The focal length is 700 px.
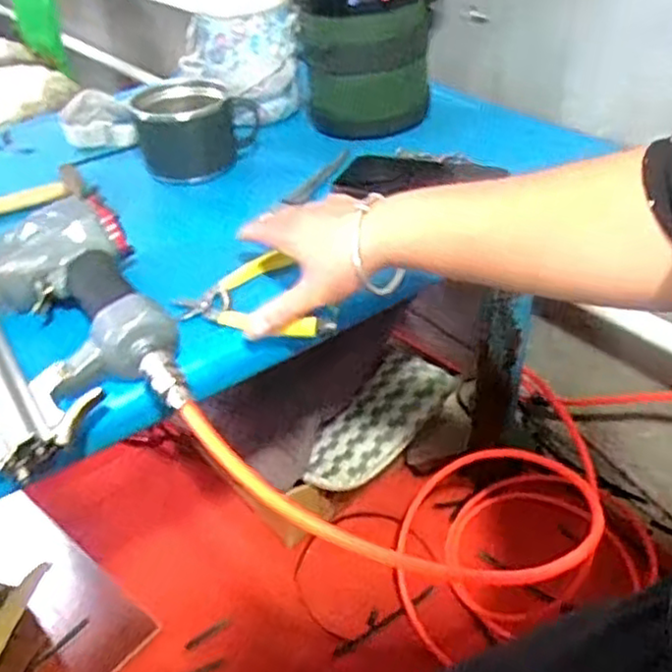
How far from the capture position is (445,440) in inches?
42.54

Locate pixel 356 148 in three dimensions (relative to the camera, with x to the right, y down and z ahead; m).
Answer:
(0.023, -0.211, 0.785)

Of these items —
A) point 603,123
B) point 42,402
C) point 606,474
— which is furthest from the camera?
point 606,474

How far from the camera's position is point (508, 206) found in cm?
42.1

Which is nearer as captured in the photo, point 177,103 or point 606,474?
point 177,103

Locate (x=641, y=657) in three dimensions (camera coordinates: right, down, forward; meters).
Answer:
(0.144, 0.152, 0.330)

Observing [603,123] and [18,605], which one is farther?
[603,123]

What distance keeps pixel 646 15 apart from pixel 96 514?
38.37 inches

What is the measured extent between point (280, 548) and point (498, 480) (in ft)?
1.099

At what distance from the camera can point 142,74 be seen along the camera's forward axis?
6.194 feet

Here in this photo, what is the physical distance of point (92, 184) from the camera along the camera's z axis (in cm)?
75.8

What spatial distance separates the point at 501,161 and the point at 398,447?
38.9 centimetres

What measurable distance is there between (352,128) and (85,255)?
0.420 metres

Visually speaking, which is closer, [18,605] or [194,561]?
[18,605]

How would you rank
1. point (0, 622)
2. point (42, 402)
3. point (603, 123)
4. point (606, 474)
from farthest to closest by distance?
point (606, 474), point (603, 123), point (0, 622), point (42, 402)

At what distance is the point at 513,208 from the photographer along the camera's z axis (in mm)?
418

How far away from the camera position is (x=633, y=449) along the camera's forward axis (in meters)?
0.973

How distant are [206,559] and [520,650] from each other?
699 mm

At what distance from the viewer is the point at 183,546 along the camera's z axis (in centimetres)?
99.7

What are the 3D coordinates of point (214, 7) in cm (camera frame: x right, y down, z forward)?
(-24.8, -67.0, 142.2)

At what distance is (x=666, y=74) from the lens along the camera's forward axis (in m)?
0.754

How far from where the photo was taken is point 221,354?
53.4cm

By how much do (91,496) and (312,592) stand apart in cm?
38.9
